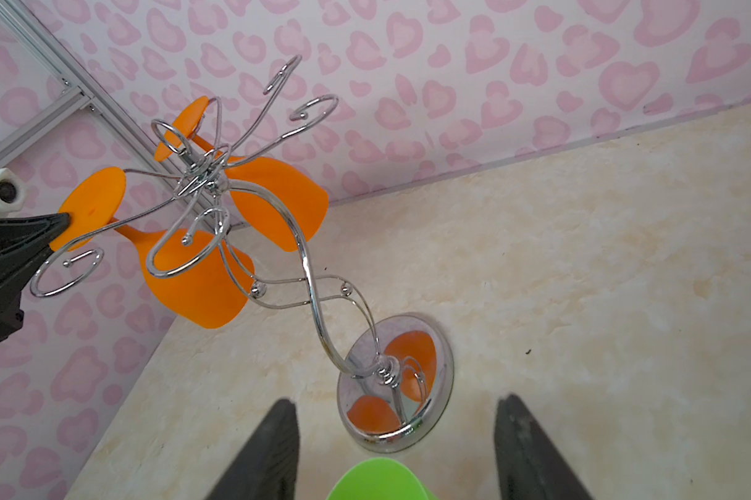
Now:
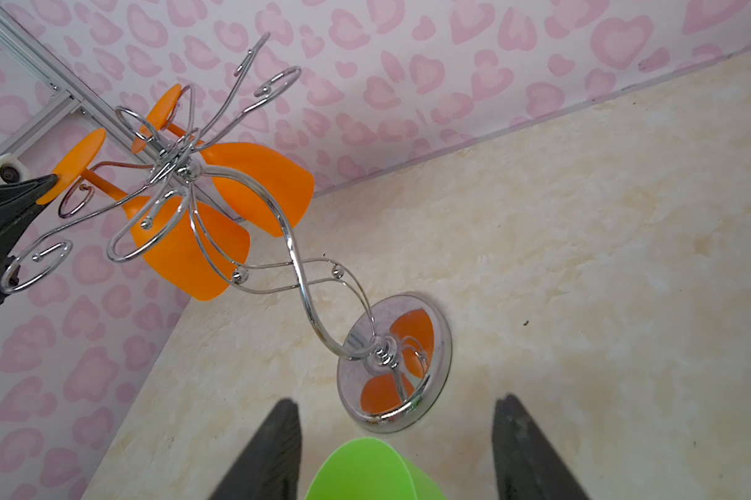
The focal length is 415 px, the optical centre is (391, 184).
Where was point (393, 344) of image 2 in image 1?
[396, 364]
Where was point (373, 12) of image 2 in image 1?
[392, 37]
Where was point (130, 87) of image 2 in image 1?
[141, 88]
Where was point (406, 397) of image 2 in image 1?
[406, 419]
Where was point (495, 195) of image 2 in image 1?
[499, 223]
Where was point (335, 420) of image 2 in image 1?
[333, 436]
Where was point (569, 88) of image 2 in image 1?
[575, 124]
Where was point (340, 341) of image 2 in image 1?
[342, 355]
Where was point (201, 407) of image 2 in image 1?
[193, 415]
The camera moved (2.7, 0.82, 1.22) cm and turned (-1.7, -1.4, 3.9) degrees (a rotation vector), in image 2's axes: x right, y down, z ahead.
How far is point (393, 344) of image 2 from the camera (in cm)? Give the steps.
Match in image 1: (396, 364)
Lens distortion: small, but non-square pixels can throw off triangulation
Depth ≈ 47.2 cm
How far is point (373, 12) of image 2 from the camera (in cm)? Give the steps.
Match in image 1: (392, 37)
Lens distortion: small, but non-square pixels can throw off triangulation
Depth ≈ 60.4 cm
